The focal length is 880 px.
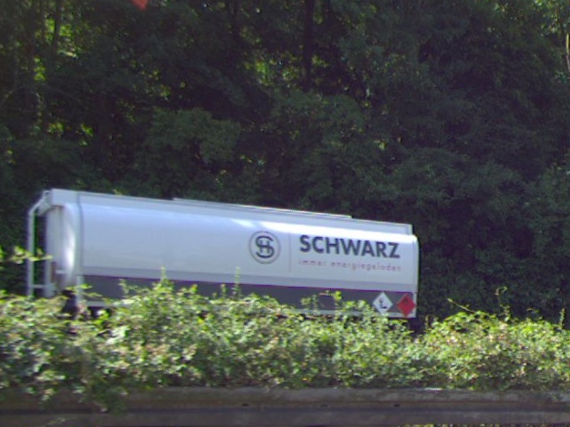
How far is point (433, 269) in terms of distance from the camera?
15853 millimetres

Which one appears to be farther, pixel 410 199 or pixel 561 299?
pixel 410 199

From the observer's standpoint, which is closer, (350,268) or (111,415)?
(111,415)

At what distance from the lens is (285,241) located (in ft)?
48.9

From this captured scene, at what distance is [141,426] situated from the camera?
7390mm

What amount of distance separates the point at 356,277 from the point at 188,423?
27.8 ft

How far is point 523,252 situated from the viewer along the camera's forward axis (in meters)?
26.8

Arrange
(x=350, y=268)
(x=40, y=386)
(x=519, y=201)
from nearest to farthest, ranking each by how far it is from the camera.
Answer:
1. (x=40, y=386)
2. (x=350, y=268)
3. (x=519, y=201)

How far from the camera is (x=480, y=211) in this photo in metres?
26.8

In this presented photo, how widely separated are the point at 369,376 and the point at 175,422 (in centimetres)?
164

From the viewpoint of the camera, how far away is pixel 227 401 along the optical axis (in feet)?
23.2

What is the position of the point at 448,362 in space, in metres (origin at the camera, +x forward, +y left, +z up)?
(7.73, -1.46, -1.28)

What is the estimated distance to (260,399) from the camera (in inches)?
281

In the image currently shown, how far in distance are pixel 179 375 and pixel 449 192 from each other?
18.6 m

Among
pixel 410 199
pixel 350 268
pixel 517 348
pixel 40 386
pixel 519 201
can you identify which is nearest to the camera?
pixel 40 386

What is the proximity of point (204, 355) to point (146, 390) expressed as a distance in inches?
20.9

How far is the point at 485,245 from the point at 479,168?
243cm

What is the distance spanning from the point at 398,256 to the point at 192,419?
9109 mm

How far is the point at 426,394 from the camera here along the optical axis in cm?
755

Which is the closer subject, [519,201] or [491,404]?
[491,404]

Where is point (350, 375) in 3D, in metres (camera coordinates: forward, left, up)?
(7.37, -0.55, -1.32)

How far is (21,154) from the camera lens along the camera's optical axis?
24.8 meters

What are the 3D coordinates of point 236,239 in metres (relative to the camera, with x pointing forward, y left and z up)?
(14.61, 0.73, -0.41)
